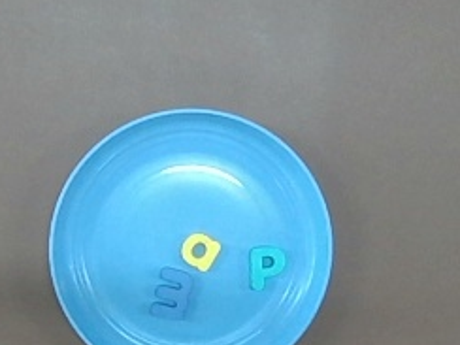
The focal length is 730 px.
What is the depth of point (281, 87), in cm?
51.6
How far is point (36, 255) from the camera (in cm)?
52.9
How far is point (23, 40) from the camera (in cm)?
50.5
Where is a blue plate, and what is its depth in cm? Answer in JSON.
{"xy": [191, 227], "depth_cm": 52.3}
